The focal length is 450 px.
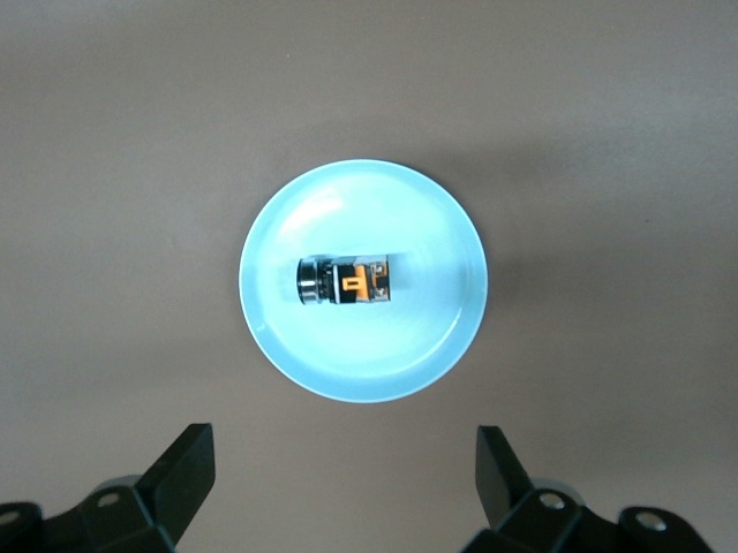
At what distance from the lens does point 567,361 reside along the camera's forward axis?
0.361m

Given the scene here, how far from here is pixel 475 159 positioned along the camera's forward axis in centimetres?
33.1

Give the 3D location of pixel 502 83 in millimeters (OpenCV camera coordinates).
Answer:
(93, -143, 320)

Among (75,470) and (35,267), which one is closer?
(35,267)

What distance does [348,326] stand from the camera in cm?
35.5

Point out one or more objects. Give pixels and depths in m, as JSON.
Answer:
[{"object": "plate", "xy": [438, 334], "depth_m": 0.353}, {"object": "switch", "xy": [346, 282], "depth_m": 0.314}]

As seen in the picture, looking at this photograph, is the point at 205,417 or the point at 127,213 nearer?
the point at 127,213

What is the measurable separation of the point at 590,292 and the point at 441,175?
0.149 m

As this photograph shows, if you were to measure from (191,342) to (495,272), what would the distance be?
25.1 cm

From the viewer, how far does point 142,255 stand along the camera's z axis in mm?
352

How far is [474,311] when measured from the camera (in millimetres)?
342

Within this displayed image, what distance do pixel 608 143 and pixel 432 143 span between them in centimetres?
12.9

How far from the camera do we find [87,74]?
0.326 m

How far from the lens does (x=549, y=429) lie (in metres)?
0.373

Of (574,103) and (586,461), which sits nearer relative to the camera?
(574,103)

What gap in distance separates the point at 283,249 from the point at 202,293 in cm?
7.8

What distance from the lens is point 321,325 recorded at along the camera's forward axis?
354mm

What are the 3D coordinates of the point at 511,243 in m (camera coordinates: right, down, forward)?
(0.107, -0.029, 0.343)
